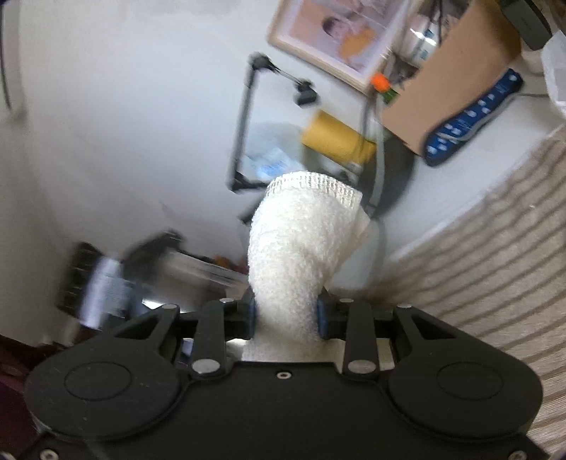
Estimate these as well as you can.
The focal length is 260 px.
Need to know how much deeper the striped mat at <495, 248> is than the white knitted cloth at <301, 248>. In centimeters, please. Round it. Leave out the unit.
6
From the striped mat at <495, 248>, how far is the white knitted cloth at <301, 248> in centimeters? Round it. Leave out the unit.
19
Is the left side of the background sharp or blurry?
The left side of the background is blurry.
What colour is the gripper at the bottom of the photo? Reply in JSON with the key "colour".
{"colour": "black"}
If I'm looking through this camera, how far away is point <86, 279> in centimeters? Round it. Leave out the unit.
22
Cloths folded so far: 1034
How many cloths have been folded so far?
So far, 1034 cloths have been folded.
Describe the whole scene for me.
A black gripper holds a bunched-up, off-white cloth in the middle of a tilted view. Behind it are a striped surface, a pale wall with a framed picture, and assorted items including a yellow cylinder, a piece of cardboard and a dark blue patterned object. On the left, some dark objects are out of focus.
